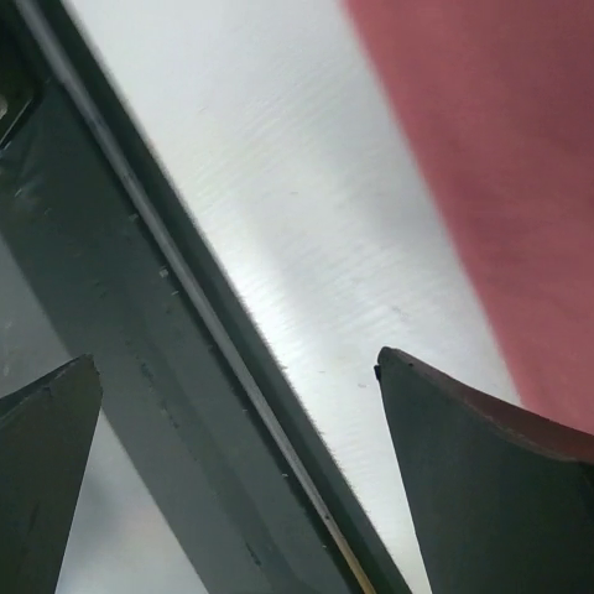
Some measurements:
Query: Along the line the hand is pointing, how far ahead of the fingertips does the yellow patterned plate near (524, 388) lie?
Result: Can't see any yellow patterned plate.
